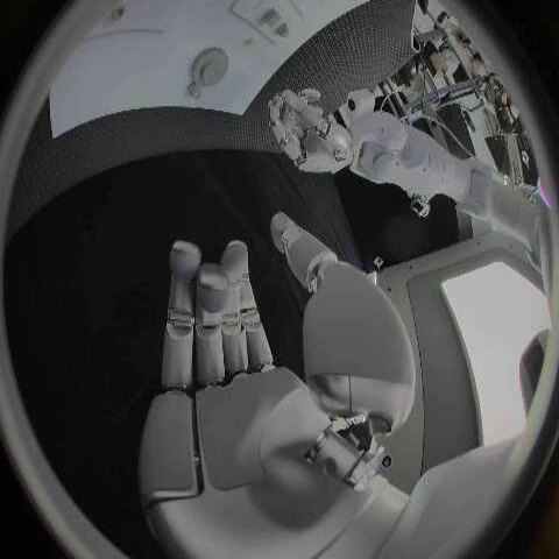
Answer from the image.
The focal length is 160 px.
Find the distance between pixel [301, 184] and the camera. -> 4.7 ft
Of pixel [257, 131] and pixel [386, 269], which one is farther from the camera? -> Pixel [386, 269]
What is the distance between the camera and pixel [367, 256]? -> 8.9 ft
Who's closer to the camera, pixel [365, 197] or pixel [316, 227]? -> Pixel [316, 227]
